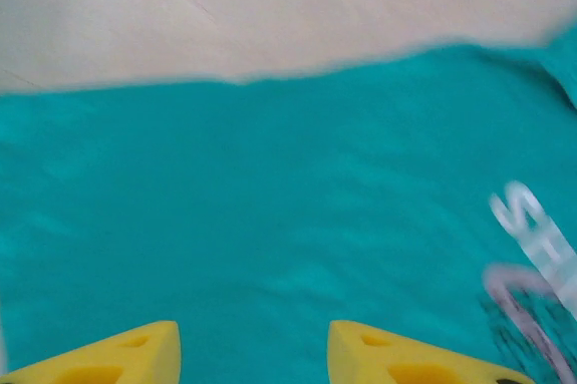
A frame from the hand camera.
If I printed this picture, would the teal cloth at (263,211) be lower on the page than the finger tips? no
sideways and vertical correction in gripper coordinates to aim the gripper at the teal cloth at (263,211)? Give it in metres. right: 0.008 m; down: 0.047 m
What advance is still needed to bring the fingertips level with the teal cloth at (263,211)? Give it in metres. 0.151 m
